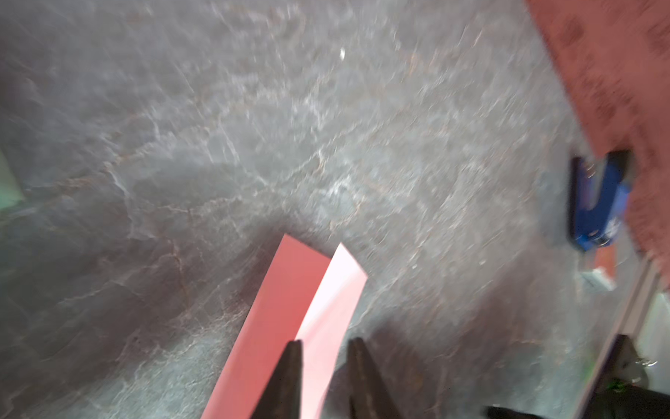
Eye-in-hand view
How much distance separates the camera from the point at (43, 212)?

0.13 meters

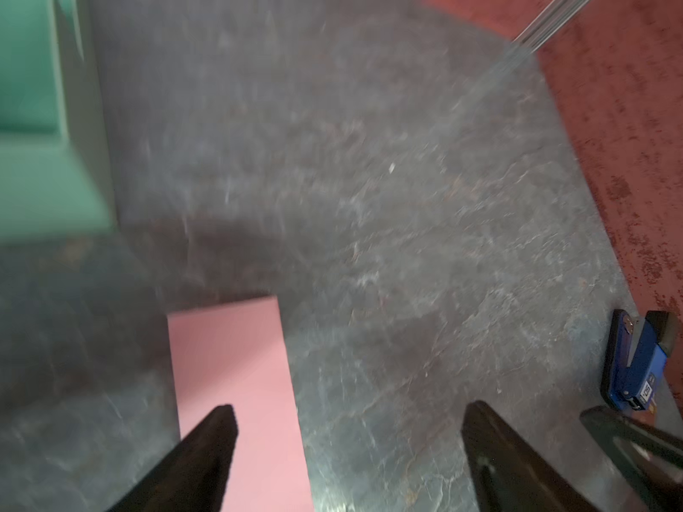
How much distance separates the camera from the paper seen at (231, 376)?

0.20 meters

